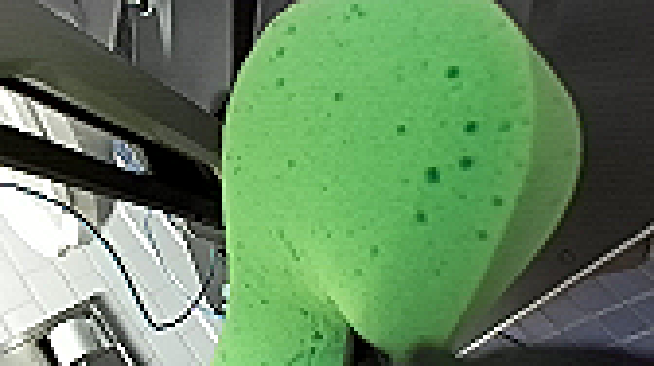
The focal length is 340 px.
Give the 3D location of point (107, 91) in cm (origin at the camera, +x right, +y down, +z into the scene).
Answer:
(-10.9, -4.9, 17.6)

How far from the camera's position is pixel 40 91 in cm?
17.7

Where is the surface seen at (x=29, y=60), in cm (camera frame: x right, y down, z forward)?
(-12.7, -5.5, 14.8)

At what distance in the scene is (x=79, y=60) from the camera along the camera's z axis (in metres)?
0.164

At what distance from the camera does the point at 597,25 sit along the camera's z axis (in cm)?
23.9

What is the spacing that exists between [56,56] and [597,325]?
75.7cm

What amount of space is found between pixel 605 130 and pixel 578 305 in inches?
17.69

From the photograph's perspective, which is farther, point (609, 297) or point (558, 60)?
point (609, 297)

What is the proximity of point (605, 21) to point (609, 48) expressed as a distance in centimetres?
1.9

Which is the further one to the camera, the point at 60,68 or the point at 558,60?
the point at 558,60

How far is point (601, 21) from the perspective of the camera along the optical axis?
0.238 meters

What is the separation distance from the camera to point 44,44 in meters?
0.151

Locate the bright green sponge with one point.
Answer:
[391, 165]

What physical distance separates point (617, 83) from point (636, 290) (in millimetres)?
439

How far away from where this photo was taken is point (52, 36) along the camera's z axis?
153mm

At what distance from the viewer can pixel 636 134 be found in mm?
240

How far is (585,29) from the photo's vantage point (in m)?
0.243
